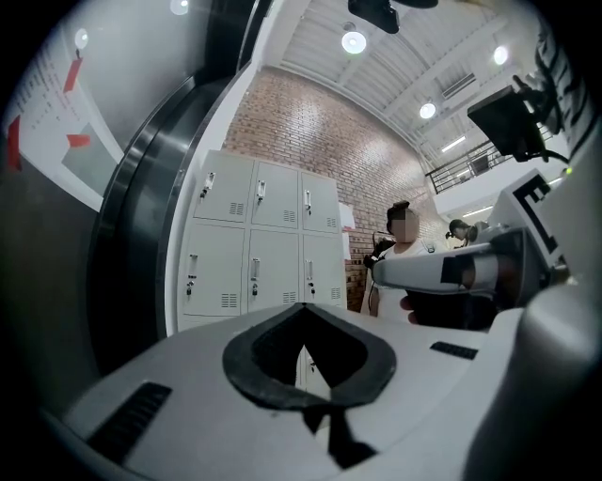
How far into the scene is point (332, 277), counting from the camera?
About 813 mm

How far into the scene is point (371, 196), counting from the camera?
About 1841 mm

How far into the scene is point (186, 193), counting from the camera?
About 583 mm

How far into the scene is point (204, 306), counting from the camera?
About 514 mm

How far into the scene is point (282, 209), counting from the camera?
About 778 mm

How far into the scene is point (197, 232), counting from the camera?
About 569 mm

